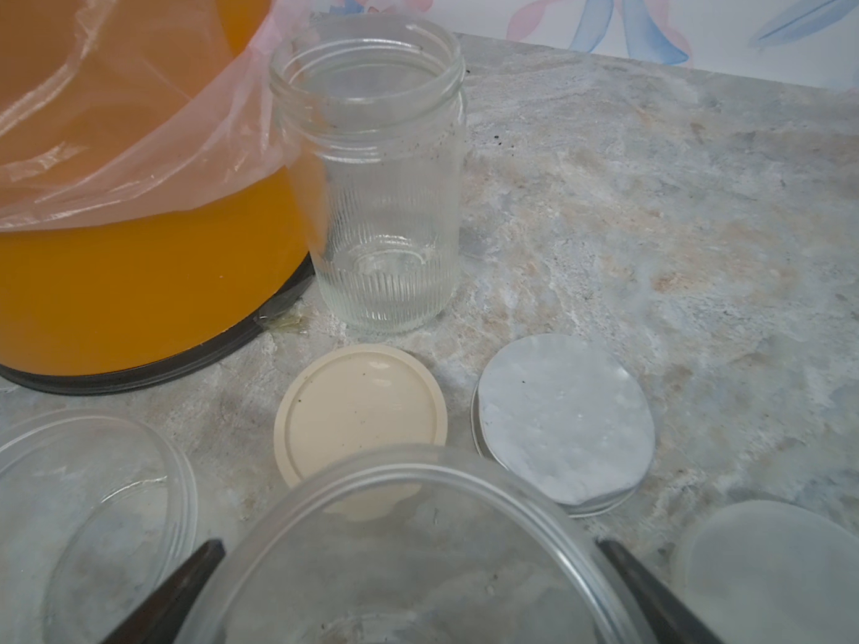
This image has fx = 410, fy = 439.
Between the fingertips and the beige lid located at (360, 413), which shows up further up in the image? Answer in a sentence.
In the image, the beige lid located at (360, 413) appears further up.
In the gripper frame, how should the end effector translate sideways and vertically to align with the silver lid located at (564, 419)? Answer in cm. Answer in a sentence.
Aligning the claw with the silver lid located at (564, 419) in the gripper's frame takes 6.7 cm to the right and 3.6 cm down.
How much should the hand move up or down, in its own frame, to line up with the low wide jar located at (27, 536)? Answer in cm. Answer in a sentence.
The gripper's vertical error to the low wide jar located at (27, 536), expressed in its own frame, is 7.0 cm down.
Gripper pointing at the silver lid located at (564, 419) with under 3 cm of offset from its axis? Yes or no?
no
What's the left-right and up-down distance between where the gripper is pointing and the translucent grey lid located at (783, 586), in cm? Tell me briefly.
14.3 cm to the right and 7.0 cm down, roughly.
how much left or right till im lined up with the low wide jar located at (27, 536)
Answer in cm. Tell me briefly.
Maybe 17.3 cm to the left.
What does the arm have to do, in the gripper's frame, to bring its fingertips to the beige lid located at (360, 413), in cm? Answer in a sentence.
In the end effector's own frame, reaching the beige lid located at (360, 413) takes a move of 3.0 cm to the left, 3.4 cm down and 9.8 cm forward.
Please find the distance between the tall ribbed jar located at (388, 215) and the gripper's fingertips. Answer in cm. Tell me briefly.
12.2 cm away.
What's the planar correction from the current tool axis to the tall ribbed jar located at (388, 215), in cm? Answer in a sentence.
Aligning the claw with the tall ribbed jar located at (388, 215) in the tool frame takes 1.5 cm to the left and 5.0 cm up.
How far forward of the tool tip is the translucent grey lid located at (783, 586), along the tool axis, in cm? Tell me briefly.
Roughly 4.3 cm ahead of the tips.
